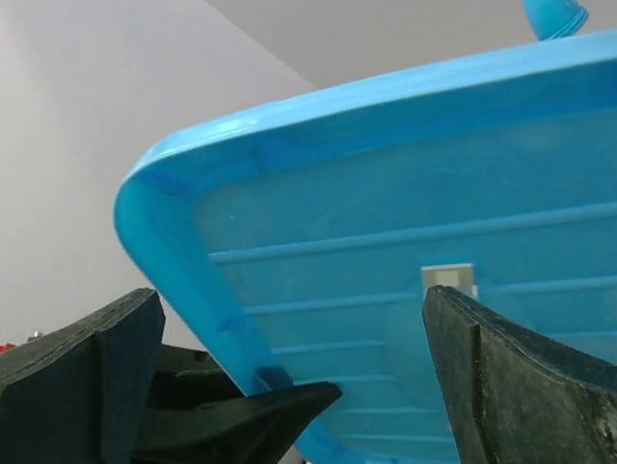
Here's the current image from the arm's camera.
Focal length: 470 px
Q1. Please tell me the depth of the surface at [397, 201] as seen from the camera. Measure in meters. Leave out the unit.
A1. 0.18

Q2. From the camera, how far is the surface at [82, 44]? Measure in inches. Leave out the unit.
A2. 32

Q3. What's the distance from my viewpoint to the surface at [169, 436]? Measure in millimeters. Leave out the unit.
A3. 241

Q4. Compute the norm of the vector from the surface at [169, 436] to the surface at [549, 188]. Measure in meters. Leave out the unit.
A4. 0.21

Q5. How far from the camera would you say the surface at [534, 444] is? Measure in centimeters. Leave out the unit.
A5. 8

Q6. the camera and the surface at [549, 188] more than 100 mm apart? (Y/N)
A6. Y

